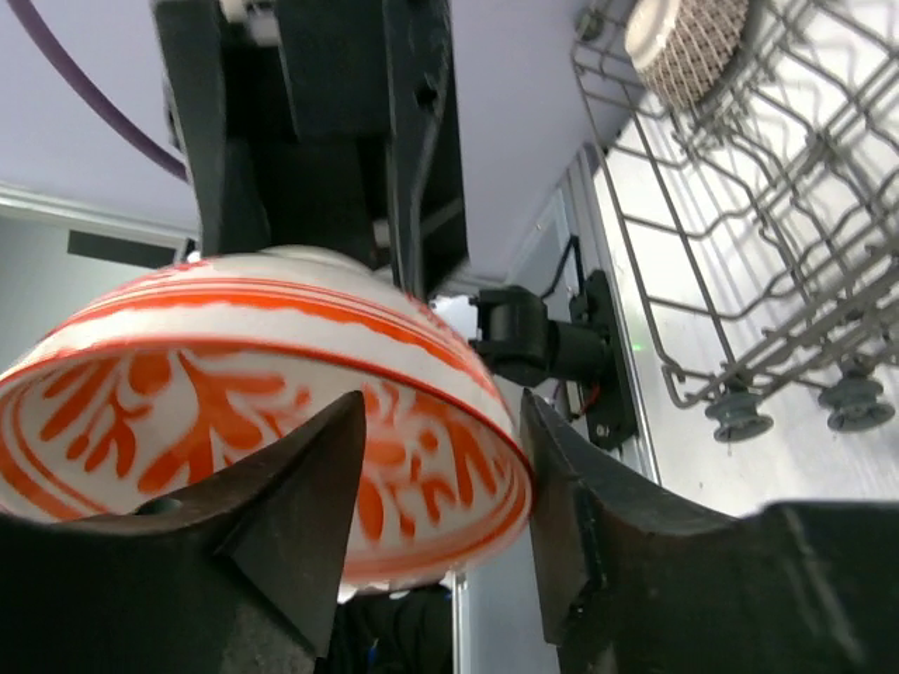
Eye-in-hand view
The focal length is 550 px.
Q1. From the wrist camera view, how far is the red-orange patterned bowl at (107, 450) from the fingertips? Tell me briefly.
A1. Looks like 8.6 cm.

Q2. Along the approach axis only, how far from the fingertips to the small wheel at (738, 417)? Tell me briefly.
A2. 6.4 cm ahead.

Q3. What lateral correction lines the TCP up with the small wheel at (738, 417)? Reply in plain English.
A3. Roughly 14.4 cm to the right for the small wheel at (738, 417).

